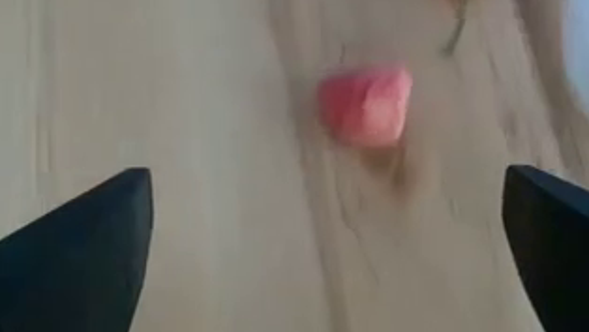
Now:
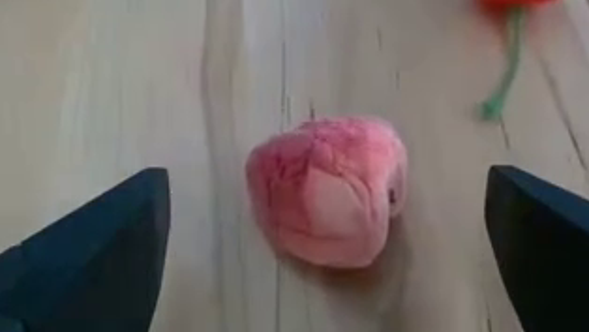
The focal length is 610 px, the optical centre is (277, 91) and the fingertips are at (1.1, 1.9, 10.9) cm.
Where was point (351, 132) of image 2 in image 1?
[388, 76]
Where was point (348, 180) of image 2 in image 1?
[387, 102]
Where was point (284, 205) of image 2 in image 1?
[347, 113]
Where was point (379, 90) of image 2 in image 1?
[384, 33]
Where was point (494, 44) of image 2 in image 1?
[450, 7]
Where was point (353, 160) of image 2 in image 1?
[389, 91]
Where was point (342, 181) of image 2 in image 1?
[384, 102]
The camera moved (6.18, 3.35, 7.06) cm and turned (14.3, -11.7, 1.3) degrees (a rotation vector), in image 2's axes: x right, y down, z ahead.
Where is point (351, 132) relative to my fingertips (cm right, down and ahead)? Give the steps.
Same point in image 1: (388, 76)
Lens distortion: small
Corrected for the turn = (388, 76) rotated by (-14.3, 11.7, -1.3) degrees = (530, 231)
Shift in x = 530 - 351 = 179 px
Pixels from centre = 530 - 277 = 253 px
Depth = (focal length · move right - pixels from centre · move ahead) / shift = (610 · 6.18 - 253 · 7.06) / 179 = (3769.8 - 1786.18) / 179 = 1983.62 / 179 = 11.1 cm
Right of the camera = (x - centre x) · depth / focal length = (351 - 277) · 11.1 / 610 = 1.3 cm
Down from the camera = (y - centre y) · depth / focal length = (132 - 91) · 11.1 / 610 = 0.7 cm
From the fingertips = (right, down, depth) - fingertips = (1.3, 0.7, 11.1) - (1.1, 1.9, 10.9) = (0.2, -1.2, 0.2) cm
Between the fingers? maybe
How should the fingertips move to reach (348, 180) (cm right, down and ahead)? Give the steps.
Same point in image 1: (387, 102)
Lens distortion: small
Corrected for the turn = (387, 102) rotated by (-14.3, 11.7, -1.3) degrees = (532, 260)
Shift in x = 532 - 348 = 184 px
Pixels from centre = 532 - 277 = 255 px
Depth = (focal length · move right - pixels from centre · move ahead) / shift = (610 · 6.18 - 255 · 7.06) / 184 = (3769.8 - 1800.3) / 184 = 1969.5 / 184 = 10.7 cm
Right of the camera = (x - centre x) · depth / focal length = (348 - 277) · 10.7 / 610 = 1.2 cm
Down from the camera = (y - centre y) · depth / focal length = (180 - 91) · 10.7 / 610 = 1.6 cm
From the fingertips = (right, down, depth) - fingertips = (1.2, 1.6, 10.7) - (1.1, 1.9, 10.9) = (0.1, -0.3, -0.2) cm
Between the fingers? yes
